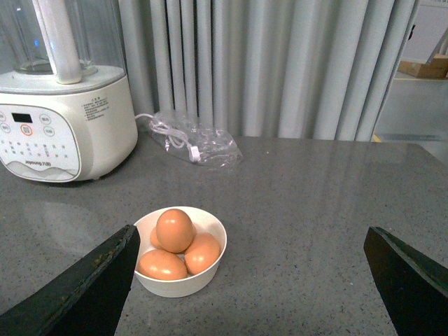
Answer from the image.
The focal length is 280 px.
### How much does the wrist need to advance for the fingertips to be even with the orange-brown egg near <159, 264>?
5.3 in

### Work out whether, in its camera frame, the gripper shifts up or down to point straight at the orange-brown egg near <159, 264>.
down

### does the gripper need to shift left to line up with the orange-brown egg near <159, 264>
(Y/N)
Y

